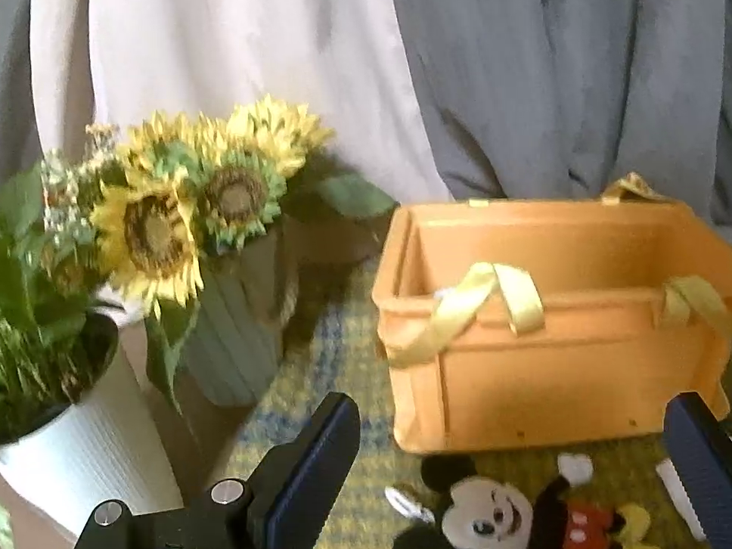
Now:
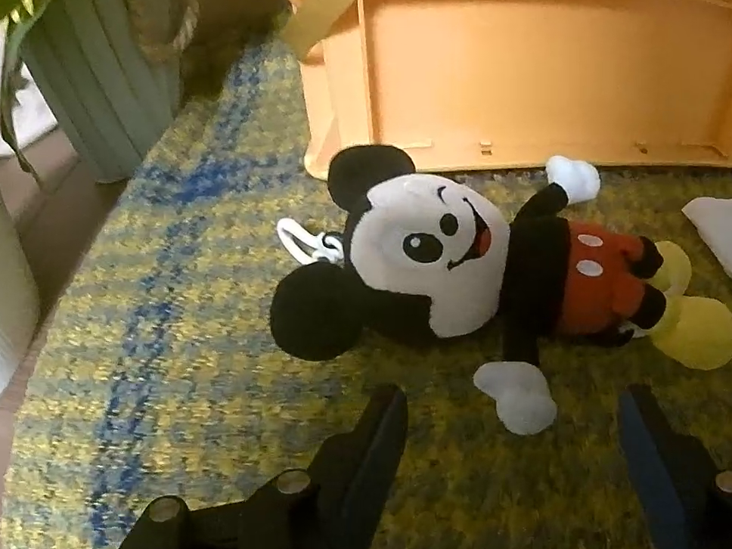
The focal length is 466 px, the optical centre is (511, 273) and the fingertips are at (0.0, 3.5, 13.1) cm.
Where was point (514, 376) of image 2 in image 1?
out of view
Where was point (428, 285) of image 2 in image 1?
[486, 548]
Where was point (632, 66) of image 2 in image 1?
[622, 375]
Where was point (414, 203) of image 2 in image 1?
[478, 503]
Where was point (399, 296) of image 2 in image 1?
out of view
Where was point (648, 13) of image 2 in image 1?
[632, 342]
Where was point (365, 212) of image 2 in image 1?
[450, 505]
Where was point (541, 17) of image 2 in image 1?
[556, 356]
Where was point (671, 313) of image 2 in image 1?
out of view
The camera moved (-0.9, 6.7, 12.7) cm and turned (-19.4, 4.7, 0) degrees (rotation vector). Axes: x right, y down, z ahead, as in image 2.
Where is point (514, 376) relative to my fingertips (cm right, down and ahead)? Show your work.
Same point in image 1: out of view, so can't triangulate
Estimated depth ~ 13.4 cm
Right of the camera = (x - centre x) * depth / focal length = (514 - 511) * 13.4 / 466 = 0.1 cm
Down from the camera = (y - centre y) * depth / focal length = (376 - 273) * 13.4 / 466 = 3.0 cm
Offset = (right, down, depth) - fingertips = (0.1, 3.0, 13.4) - (0.0, 3.5, 13.1) = (0.1, -0.5, 0.3) cm
Between the fingers? yes
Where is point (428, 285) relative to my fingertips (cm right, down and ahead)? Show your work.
Same point in image 1: (486, 548)
Lens distortion: too large to triangulate
Estimated depth ~ 14.2 cm
Right of the camera = (x - centre x) * depth / focal length = (428 - 511) * 14.2 / 466 = -2.5 cm
Down from the camera = (y - centre y) * depth / focal length = (285 - 273) * 14.2 / 466 = 0.4 cm
Offset = (right, down, depth) - fingertips = (-2.5, 0.4, 14.2) - (0.0, 3.5, 13.1) = (-2.5, -3.1, 1.1) cm
Between the fingers? no
